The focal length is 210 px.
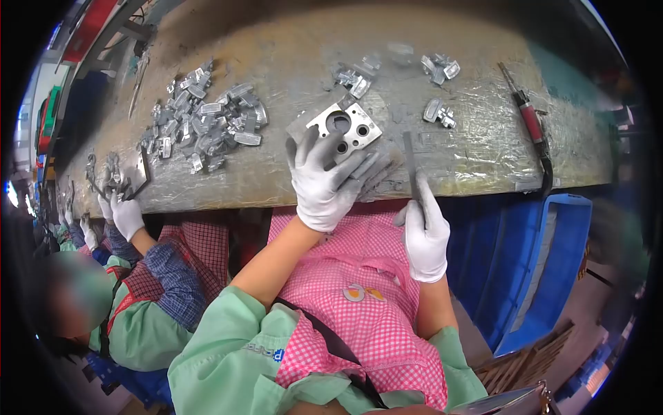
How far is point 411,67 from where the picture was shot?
311 millimetres

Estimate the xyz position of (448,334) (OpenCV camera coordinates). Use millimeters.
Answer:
(187, 216, 258)

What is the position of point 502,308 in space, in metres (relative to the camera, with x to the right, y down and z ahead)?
(0.520, 0.330, 0.431)

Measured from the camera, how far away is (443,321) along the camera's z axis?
0.286 m

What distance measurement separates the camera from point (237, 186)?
37.3cm

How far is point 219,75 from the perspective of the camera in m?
0.352

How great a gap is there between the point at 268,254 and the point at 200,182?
23.8 cm

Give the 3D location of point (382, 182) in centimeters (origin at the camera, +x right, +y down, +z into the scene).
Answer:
(8.1, -3.2, 34.2)

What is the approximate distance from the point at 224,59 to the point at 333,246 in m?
0.474

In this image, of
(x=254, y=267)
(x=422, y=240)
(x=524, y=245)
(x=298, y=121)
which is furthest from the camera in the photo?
(x=524, y=245)

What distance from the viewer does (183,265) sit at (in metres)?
0.422

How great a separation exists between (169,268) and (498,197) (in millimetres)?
967

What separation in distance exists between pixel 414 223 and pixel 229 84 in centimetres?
43.2

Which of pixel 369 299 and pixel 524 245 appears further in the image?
pixel 524 245

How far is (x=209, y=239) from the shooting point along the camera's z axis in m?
0.583

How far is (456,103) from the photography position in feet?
1.015

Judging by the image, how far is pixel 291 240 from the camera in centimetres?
30.1

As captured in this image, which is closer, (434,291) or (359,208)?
(434,291)

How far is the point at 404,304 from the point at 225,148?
0.454 meters

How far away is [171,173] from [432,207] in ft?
1.764

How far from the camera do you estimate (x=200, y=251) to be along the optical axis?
1.850ft

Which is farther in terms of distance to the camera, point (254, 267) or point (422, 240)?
point (254, 267)

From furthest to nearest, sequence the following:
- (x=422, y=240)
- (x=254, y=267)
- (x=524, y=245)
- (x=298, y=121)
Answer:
(x=524, y=245) → (x=298, y=121) → (x=254, y=267) → (x=422, y=240)
